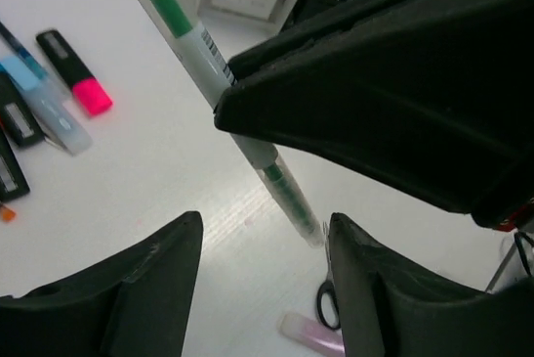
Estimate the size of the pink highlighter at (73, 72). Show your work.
Physical size ≈ 10.6 cm
Opposite edges: (43, 31), (103, 112)
Size in pixels = √((103 - 43)² + (112 - 31)²) = 101 px
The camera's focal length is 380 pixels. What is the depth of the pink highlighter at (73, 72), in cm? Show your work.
Depth = focal length × physical size / size in pixels = 380 × 10.6 / 101 = 39.9 cm
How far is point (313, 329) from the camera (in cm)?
38.7
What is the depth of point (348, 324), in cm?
11.2
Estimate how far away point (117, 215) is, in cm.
36.1
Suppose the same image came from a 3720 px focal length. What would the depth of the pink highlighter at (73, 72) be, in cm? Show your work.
Depth = focal length × physical size / size in pixels = 3720 × 10.6 / 101 = 390.4 cm
